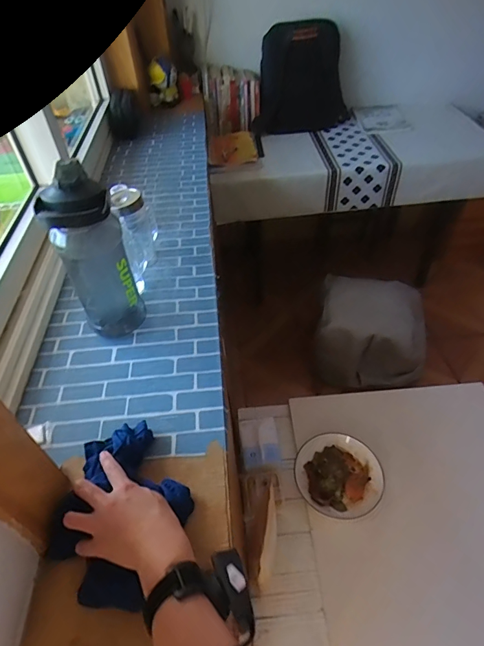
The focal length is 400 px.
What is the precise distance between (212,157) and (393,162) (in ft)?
2.229

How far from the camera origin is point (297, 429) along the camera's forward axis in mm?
1078

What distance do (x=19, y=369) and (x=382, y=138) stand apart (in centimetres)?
153.2

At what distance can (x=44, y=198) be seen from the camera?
556 mm

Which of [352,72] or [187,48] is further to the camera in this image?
[352,72]

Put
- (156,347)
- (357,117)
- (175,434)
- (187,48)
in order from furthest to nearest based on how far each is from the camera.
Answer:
(357,117) → (187,48) → (156,347) → (175,434)

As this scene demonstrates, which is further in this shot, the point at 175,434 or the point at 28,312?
the point at 28,312

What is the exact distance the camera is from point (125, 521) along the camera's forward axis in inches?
17.81

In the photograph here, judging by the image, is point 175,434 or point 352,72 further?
point 352,72

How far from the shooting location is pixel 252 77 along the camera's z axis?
158.7 centimetres

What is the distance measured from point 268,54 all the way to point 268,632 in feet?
5.746

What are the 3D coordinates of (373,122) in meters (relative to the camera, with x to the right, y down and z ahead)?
(0.537, -0.820, 1.641)

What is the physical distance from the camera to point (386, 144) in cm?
154.1

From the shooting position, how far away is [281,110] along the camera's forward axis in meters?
1.639

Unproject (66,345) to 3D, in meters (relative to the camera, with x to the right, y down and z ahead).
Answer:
(-0.323, 0.041, 0.738)

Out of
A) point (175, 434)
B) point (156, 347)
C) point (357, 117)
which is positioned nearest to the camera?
point (175, 434)

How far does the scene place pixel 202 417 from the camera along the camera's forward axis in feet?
2.018

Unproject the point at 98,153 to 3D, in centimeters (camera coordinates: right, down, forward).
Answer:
(-42.4, -49.8, 118.0)

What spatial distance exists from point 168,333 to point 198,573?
16.68 inches

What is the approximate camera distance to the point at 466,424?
3.402ft

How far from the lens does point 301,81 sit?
1.535m

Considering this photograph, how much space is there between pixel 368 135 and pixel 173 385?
140.5 cm

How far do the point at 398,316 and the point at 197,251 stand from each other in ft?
3.237
